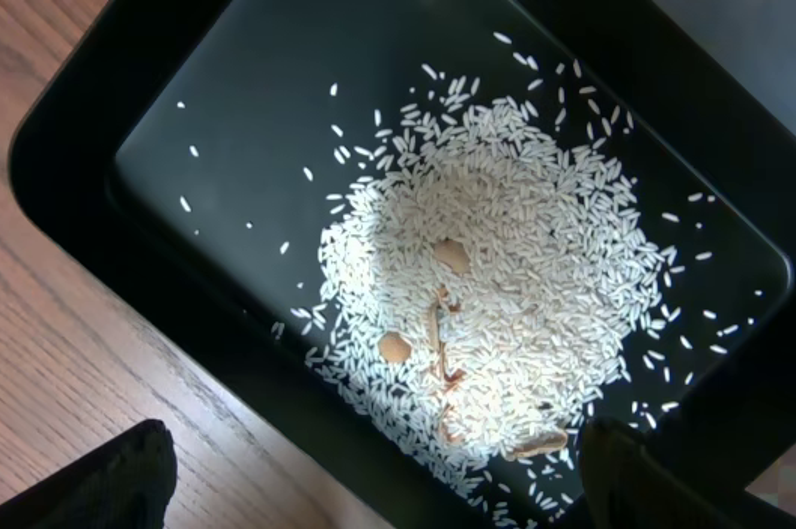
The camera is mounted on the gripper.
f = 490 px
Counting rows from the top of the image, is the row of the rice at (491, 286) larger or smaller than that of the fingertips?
Smaller.
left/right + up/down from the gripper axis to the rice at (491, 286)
4.9 cm to the right and 2.1 cm down.
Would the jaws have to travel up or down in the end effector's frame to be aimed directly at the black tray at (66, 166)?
Up.
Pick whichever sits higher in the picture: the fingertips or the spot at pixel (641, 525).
The fingertips.
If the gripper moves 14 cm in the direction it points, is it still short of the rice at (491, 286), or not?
No.
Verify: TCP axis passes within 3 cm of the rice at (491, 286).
No.
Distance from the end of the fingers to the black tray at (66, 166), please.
16.6 cm.
